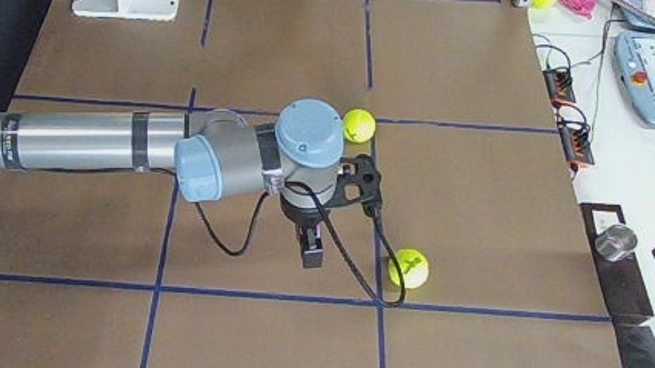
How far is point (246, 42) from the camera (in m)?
1.36
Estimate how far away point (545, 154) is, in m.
1.18
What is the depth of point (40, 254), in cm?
105.8
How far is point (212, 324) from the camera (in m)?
0.98
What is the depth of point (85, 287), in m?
1.02
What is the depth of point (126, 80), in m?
1.30
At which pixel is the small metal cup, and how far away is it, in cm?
(614, 244), 107.6 cm
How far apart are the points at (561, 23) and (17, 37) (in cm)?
145.9
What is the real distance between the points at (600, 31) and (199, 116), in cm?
127.7
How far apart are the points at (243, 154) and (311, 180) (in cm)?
9.0
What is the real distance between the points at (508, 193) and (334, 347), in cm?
47.1
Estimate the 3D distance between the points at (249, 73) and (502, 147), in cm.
57.1
